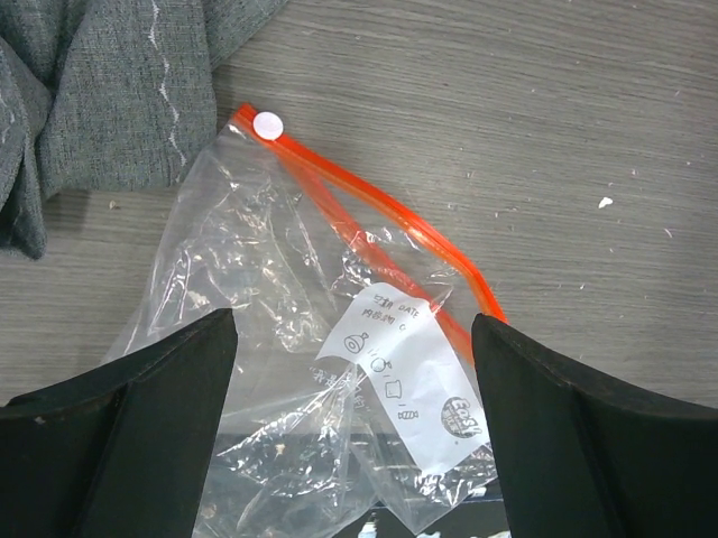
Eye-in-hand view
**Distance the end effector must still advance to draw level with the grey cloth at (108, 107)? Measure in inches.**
The grey cloth at (108, 107): 4 in.

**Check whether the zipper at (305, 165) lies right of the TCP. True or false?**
False

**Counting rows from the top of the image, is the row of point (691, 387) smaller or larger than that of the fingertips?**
The row number is larger for point (691, 387).

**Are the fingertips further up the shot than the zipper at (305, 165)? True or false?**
False.

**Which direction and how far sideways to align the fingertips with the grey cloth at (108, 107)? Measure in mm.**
Roughly 116 mm to the left for the grey cloth at (108, 107).

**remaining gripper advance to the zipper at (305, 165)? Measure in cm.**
Estimated 13 cm.

